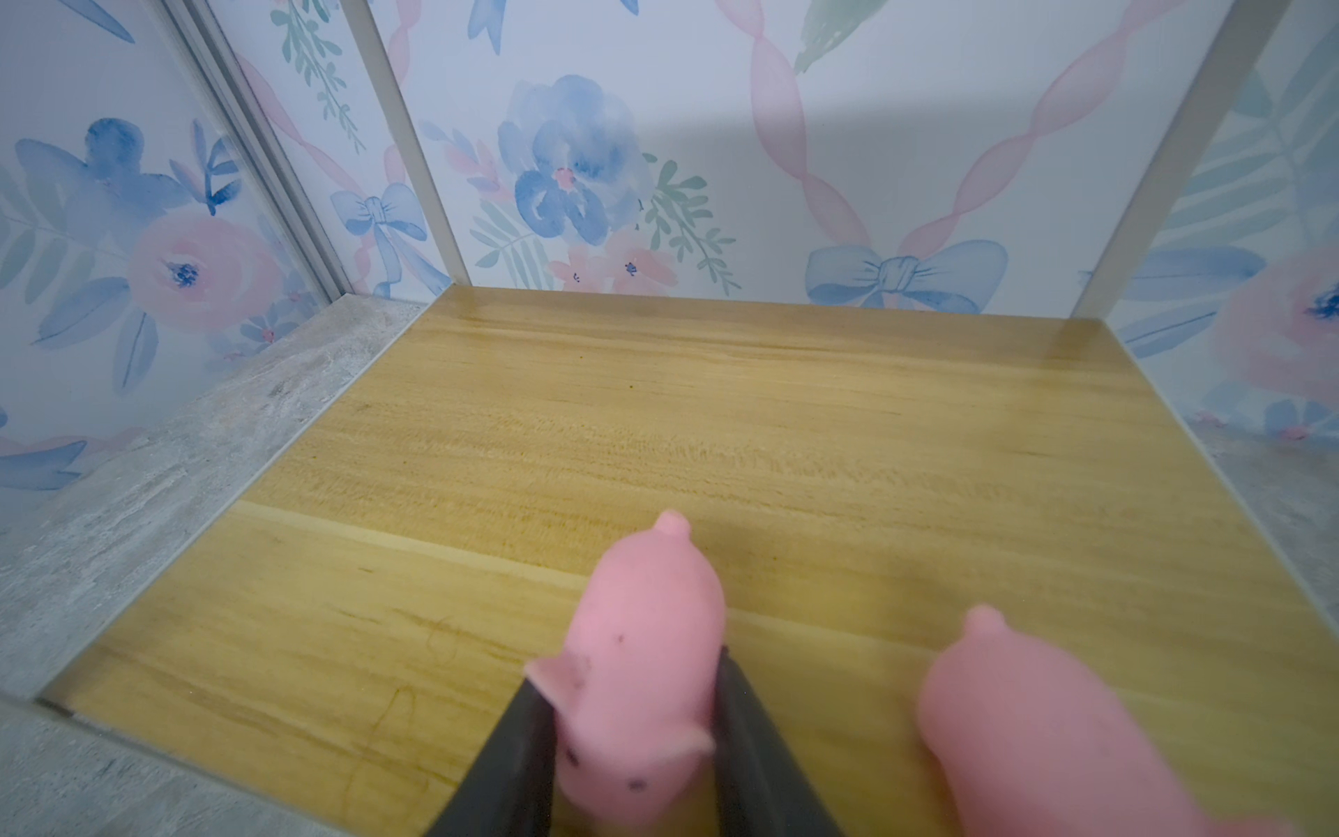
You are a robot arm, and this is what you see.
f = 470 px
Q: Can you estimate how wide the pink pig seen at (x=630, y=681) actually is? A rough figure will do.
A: 29mm
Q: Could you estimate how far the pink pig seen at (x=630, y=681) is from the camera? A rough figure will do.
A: 78mm
